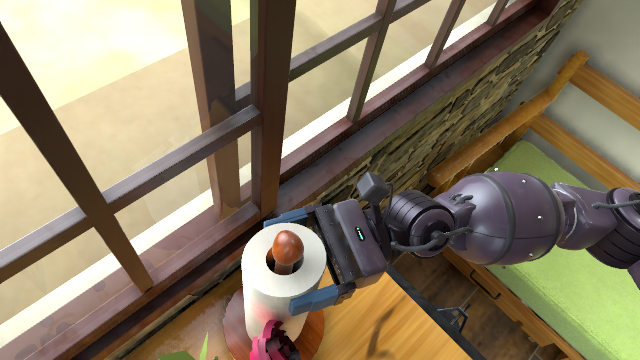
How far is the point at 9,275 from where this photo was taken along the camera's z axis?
0.383 m

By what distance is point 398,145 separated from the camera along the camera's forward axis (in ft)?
3.287

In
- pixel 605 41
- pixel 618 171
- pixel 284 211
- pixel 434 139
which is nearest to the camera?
pixel 284 211

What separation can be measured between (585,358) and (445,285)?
0.529 m

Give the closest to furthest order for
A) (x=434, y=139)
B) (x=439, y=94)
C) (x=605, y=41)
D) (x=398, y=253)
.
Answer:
(x=398, y=253) < (x=439, y=94) < (x=434, y=139) < (x=605, y=41)

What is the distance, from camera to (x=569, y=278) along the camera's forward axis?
4.603 feet

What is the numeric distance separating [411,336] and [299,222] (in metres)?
0.359

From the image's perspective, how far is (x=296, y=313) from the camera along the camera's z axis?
0.479 metres

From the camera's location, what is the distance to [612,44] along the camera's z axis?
1.357 m

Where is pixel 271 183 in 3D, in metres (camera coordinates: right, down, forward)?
(-0.071, 0.005, 0.643)

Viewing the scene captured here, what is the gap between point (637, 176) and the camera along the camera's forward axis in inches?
60.05

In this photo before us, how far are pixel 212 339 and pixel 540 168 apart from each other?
1385mm

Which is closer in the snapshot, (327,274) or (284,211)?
(284,211)

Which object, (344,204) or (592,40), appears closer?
(344,204)

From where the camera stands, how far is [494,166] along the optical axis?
1.608 metres

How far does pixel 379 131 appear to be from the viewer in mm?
850

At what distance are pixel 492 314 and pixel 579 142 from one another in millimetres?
733

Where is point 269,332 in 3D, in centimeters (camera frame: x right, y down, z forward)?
(-5.5, 16.7, 48.2)

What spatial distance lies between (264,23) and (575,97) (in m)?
1.491

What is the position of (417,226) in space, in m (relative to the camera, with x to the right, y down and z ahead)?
(0.113, 0.054, 0.508)

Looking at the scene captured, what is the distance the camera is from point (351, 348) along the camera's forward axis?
0.721 m

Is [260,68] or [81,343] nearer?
[260,68]

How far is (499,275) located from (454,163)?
44.7cm
